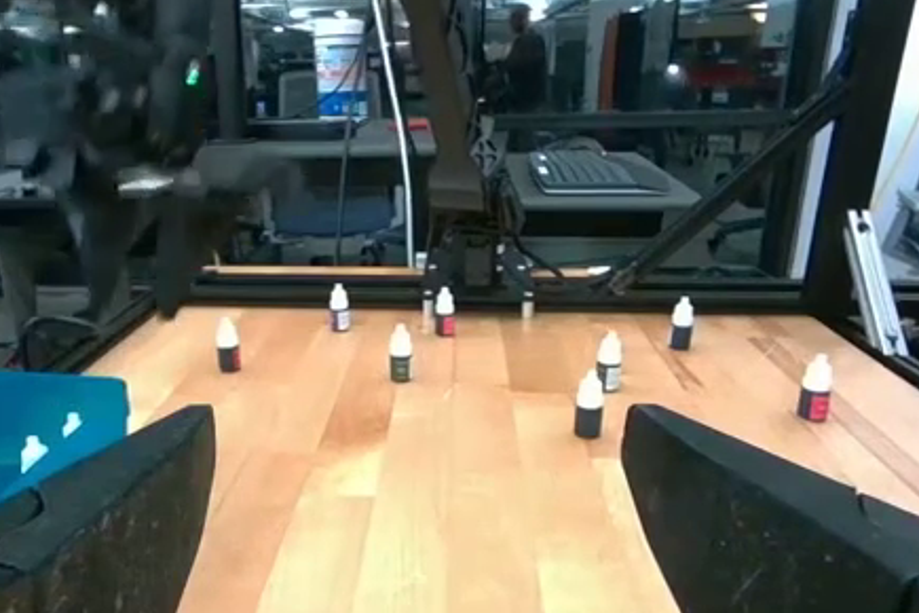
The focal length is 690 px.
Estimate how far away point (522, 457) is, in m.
0.463
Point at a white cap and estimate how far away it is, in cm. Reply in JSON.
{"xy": [592, 385], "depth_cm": 49.5}
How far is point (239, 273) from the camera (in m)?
0.852
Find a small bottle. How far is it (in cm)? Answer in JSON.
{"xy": [812, 406], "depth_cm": 49.9}
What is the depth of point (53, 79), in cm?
32.6
